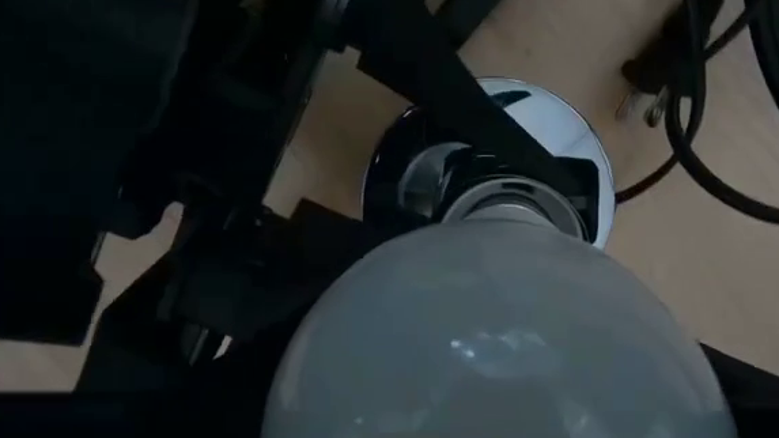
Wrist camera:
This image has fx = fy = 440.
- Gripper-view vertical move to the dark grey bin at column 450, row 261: Dark grey bin not visible
